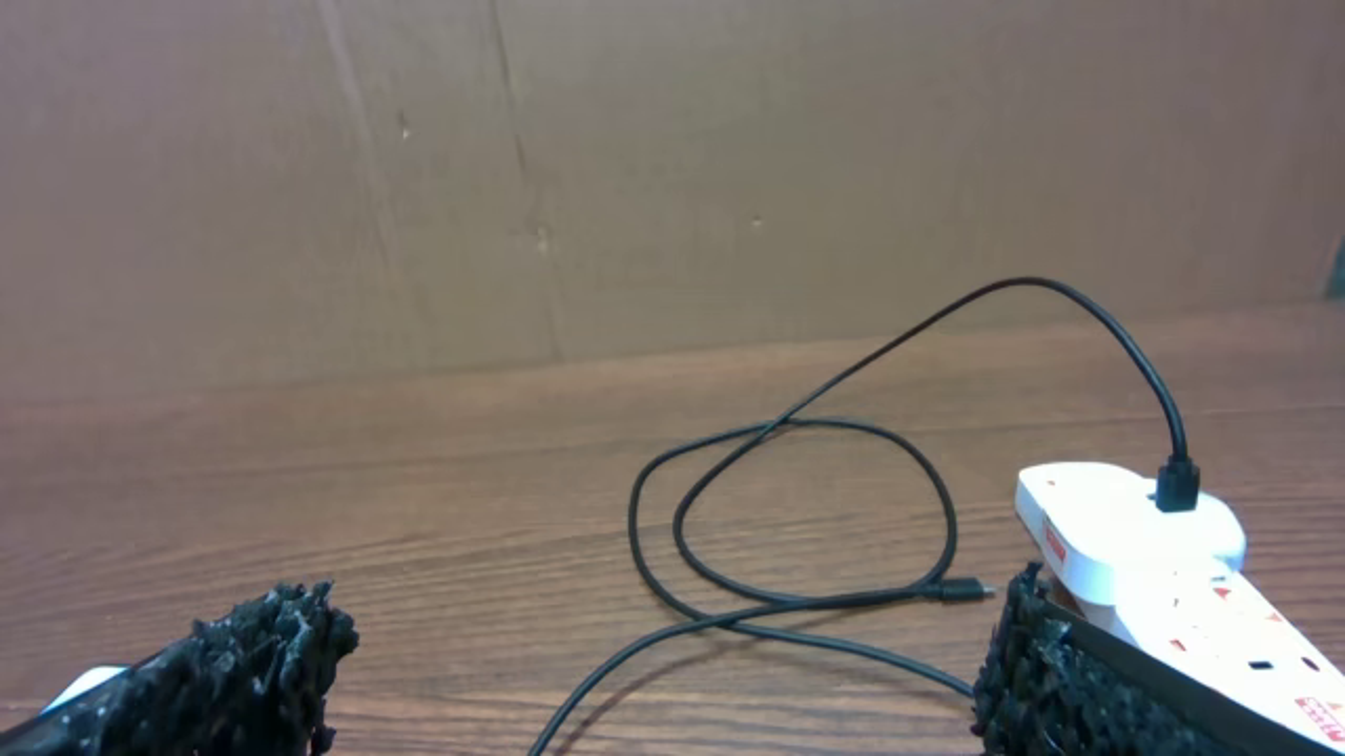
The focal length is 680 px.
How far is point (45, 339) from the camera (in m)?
0.697
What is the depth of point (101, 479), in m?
0.555
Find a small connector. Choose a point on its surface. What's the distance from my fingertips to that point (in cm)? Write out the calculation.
Where the fingertips would meet: pixel (664, 624), depth ≈ 9.5 cm
Small connector: pixel (1180, 473), depth ≈ 27.3 cm
Forward = object depth − fingertip depth = 27.3 − 9.5 = 17.8 cm
Right of the fingertips ≈ 20.8 cm
Down from the fingertips ≈ 0.5 cm
Total distance = √(forward² + right² + down²) = √(17.8² + 20.8² + 0.5²) = 27.4 cm
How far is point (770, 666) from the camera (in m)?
0.308
